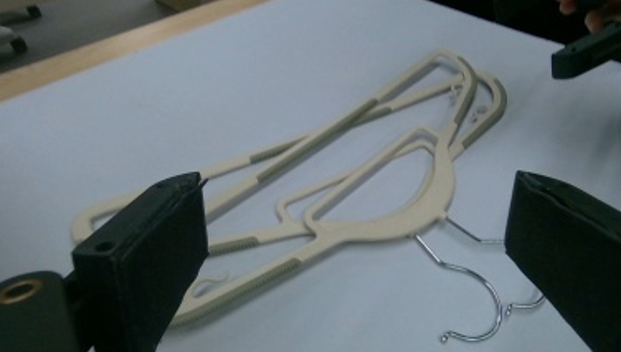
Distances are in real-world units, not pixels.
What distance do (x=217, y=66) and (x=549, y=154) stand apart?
347 mm

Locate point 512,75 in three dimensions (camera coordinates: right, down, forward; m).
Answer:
(0.234, -0.117, 0.403)

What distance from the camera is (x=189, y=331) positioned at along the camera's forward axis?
0.208 metres

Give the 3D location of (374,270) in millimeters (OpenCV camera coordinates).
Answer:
(42, 62, 237)

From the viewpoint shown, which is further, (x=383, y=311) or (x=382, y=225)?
(x=382, y=225)

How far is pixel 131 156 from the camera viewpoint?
30.3 centimetres

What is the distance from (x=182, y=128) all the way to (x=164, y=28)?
0.246 m

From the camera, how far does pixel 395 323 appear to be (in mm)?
214

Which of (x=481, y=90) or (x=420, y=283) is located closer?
(x=420, y=283)

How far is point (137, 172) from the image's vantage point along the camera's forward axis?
11.44 inches

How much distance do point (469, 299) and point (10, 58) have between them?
1.904m

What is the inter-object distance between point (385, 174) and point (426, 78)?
162 millimetres

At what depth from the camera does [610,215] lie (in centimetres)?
6.7

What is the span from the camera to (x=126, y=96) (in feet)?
1.173

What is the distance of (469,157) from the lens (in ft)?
1.020

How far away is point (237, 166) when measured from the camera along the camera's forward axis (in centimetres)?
29.5

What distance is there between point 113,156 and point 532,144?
0.372 metres

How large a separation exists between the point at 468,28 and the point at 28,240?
531 mm

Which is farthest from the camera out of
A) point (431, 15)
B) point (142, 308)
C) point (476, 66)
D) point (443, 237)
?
point (431, 15)

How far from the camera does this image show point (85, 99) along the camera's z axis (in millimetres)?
353

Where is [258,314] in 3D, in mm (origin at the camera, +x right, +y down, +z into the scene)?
(-31, 83, 216)

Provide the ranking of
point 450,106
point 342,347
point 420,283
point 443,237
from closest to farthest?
1. point 342,347
2. point 420,283
3. point 443,237
4. point 450,106
